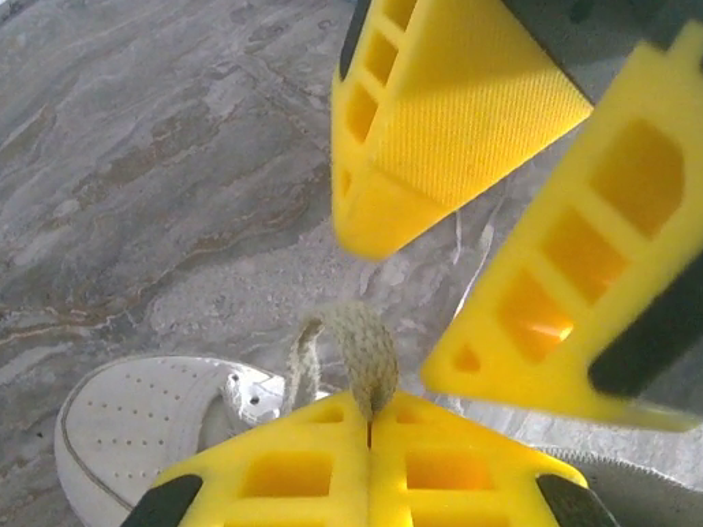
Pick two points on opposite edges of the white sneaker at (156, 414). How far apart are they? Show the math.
Real size ~ 8.9 cm
Opposite edges: (62, 485), (228, 361)
Size in the image = sqrt((228 - 62)**2 + (485 - 361)**2) = 207 px
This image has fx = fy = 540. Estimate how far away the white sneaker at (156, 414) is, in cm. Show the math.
Distance = focal length * real size / size in the image = 540 * 8.9 / 207 = 23.2 cm
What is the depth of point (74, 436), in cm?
23.0
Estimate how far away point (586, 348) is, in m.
0.06
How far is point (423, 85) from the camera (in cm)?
9.8
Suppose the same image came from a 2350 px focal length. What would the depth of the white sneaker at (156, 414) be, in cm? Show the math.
Distance = focal length * real size / size in the image = 2350 * 8.9 / 207 = 101.0 cm
